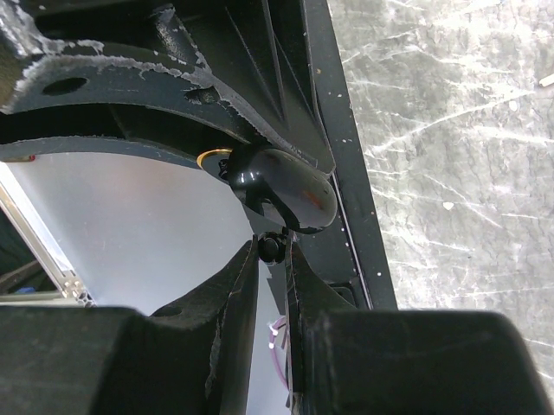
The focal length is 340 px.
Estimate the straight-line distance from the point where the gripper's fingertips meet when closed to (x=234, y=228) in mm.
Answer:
299

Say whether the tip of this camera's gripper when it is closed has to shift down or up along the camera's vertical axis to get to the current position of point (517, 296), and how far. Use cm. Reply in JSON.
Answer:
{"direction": "down", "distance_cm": 8.2}

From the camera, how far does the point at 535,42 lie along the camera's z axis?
26.6cm

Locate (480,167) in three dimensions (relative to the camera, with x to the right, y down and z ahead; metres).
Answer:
(0.187, -0.036, 0.320)

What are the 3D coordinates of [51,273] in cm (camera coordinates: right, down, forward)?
(-43.7, 12.8, 63.5)

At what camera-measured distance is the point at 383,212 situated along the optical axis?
0.371m

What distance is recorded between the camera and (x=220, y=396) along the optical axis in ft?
0.235

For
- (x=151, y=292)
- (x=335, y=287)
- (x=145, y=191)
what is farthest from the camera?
(x=151, y=292)

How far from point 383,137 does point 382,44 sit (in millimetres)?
84

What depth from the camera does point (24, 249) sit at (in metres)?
0.778

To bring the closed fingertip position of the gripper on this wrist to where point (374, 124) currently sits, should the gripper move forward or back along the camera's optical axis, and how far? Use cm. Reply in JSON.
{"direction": "forward", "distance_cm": 18.3}

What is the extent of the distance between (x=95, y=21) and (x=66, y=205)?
558 millimetres

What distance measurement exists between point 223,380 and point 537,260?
0.389 m

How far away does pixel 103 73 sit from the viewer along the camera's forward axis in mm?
63

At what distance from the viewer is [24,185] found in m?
0.541

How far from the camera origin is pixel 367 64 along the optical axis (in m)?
0.310

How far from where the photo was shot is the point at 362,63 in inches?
12.24

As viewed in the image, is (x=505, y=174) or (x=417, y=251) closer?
(x=505, y=174)

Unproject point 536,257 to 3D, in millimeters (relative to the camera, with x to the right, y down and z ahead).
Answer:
(257, 52, 342)

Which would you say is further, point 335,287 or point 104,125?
point 335,287

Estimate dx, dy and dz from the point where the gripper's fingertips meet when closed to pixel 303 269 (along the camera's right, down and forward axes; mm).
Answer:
(12, 1, -43)

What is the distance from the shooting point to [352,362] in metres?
0.031

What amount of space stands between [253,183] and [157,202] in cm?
39.3

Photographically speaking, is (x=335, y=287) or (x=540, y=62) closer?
(x=540, y=62)

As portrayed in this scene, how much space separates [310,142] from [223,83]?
5.3cm

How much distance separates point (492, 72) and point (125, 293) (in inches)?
23.67

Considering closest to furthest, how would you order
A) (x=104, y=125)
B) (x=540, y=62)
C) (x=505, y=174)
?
(x=104, y=125) < (x=540, y=62) < (x=505, y=174)
